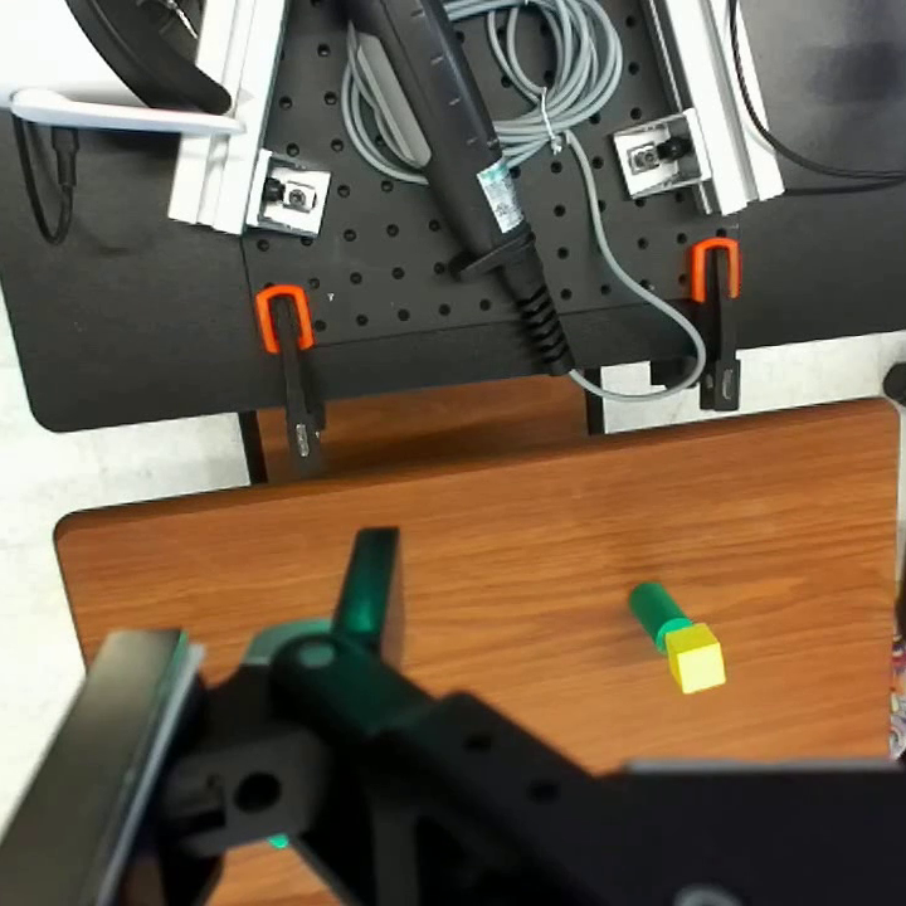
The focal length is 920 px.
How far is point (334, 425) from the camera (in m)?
0.755
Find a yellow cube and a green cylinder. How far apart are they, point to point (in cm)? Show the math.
Yellow cube: pixel (693, 649), depth: about 61.1 cm
Green cylinder: pixel (654, 608), depth: about 65.9 cm
Gap across the image: about 2.6 cm
Depth gap = 65.9 - 61.1 = 4.8 cm
Distance = sqrt(gap across the image^2 + depth gap^2) = sqrt(2.6^2 + 4.8^2) = 5.5 cm
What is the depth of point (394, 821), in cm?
9.5
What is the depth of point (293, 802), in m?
0.115
